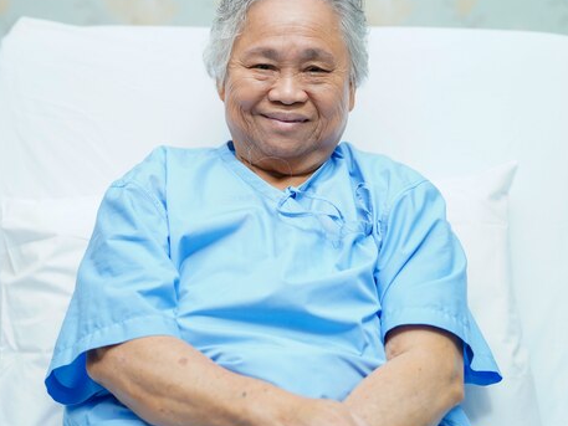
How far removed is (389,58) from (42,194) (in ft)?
2.49

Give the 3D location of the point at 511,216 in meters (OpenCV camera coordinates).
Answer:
(0.43, 0.01, 1.53)

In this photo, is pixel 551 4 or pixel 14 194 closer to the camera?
pixel 14 194

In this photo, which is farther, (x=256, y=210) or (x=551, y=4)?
(x=551, y=4)

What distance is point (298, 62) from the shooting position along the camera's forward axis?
1.27 m

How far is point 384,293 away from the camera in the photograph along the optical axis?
1193 millimetres

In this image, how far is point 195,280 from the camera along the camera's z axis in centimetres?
117

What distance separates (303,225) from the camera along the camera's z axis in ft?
4.02

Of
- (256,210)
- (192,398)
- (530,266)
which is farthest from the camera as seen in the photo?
(530,266)

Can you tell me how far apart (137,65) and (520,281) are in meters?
0.88

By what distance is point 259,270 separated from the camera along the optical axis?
3.80 feet

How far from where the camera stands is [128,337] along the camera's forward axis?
106cm

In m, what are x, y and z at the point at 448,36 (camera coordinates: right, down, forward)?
(0.34, -0.37, 1.69)

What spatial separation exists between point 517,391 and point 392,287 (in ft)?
1.02

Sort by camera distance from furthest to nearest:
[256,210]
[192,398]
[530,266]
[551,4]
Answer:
[551,4]
[530,266]
[256,210]
[192,398]

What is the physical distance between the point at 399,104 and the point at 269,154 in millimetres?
423

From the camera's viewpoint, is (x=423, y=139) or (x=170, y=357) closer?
(x=170, y=357)

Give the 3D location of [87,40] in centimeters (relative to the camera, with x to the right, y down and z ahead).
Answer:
(-42, -37, 167)

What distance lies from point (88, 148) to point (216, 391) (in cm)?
74

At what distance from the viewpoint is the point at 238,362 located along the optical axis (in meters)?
1.07

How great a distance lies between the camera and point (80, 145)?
62.2 inches

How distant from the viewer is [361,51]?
1.36 metres

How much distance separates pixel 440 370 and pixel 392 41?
0.82 m
